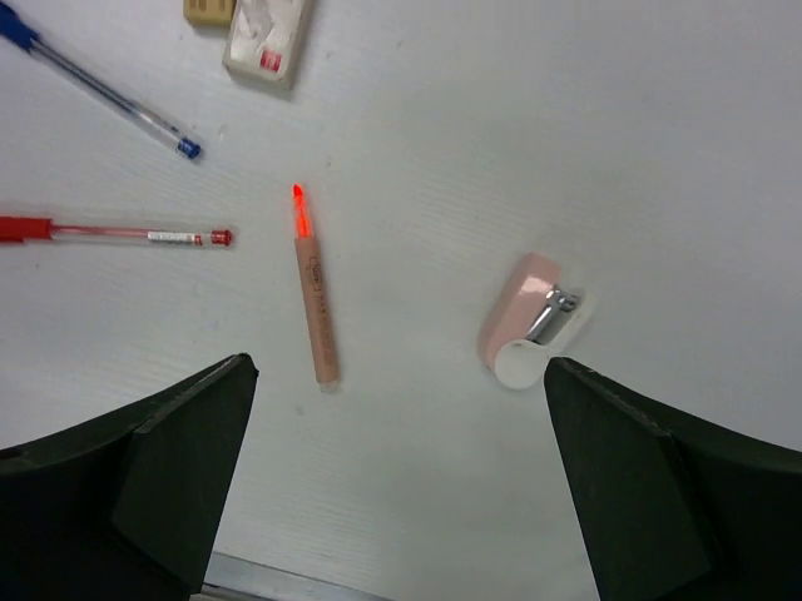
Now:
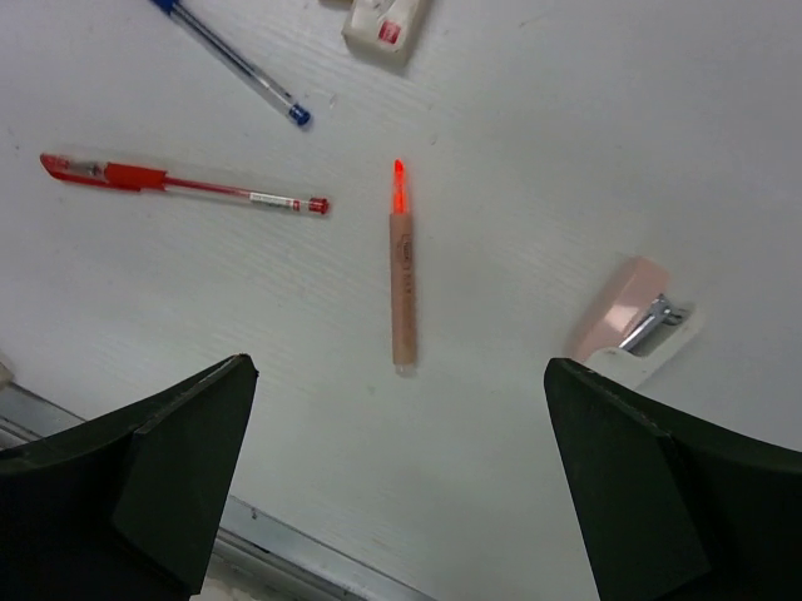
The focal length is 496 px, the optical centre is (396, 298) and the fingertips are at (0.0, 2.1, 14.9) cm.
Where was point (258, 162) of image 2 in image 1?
[151, 199]
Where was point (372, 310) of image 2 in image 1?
[290, 334]
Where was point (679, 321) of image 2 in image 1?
[573, 307]
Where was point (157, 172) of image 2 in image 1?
[40, 220]
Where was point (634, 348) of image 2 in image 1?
[537, 338]
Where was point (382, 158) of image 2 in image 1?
[280, 184]
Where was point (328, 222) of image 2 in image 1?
[234, 252]
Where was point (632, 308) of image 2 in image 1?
[531, 301]
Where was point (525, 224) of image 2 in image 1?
[427, 233]
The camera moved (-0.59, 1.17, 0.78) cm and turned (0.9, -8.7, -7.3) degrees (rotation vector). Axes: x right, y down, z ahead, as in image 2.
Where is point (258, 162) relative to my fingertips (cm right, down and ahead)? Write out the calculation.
Match in image 1: (151, 199)
Lens distortion: small
With the camera's turn undone = (151, 199) rotated by (-0.9, 8.7, 7.3) degrees = (252, 189)
Shift in y = 189 - 162 = 27 px
Pixels from centre = 189 - 298 = -109 px
Depth = (focal length · move down - pixels from centre · move ahead) / shift = (496 · 1.17 - (-109) · 0.78) / 27 = (580.32 - (-85.02)) / 27 = 665.34 / 27 = 24.6 cm
Right of the camera = (x - centre x) · depth / focal length = (258 - 396) · 24.6 / 496 = -6.8 cm
Down from the camera = (y - centre y) · depth / focal length = (162 - 298) · 24.6 / 496 = -6.7 cm
Offset = (right, down, depth) - fingertips = (-6.8, -6.7, 24.6) - (0.0, 2.1, 14.9) = (-6.8, -8.8, 9.7) cm
Between the fingers? no
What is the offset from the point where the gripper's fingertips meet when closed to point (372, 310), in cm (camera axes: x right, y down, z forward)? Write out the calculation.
Match in image 1: (290, 334)
Lens distortion: small
With the camera's turn undone = (290, 334) rotated by (-0.9, 8.7, 7.3) degrees = (362, 332)
Shift in y = 332 - 310 = 22 px
Pixels from centre = 332 - 298 = 34 px
Depth = (focal length · move down - pixels from centre · move ahead) / shift = (496 · 1.17 - 34 · 0.78) / 22 = (580.32 - 26.52) / 22 = 553.8 / 22 = 25.2 cm
Right of the camera = (x - centre x) · depth / focal length = (372 - 396) · 25.2 / 496 = -1.2 cm
Down from the camera = (y - centre y) · depth / focal length = (310 - 298) · 25.2 / 496 = 0.6 cm
Offset = (right, down, depth) - fingertips = (-1.2, 0.6, 25.2) - (0.0, 2.1, 14.9) = (-1.2, -1.5, 10.3) cm
Between the fingers? no
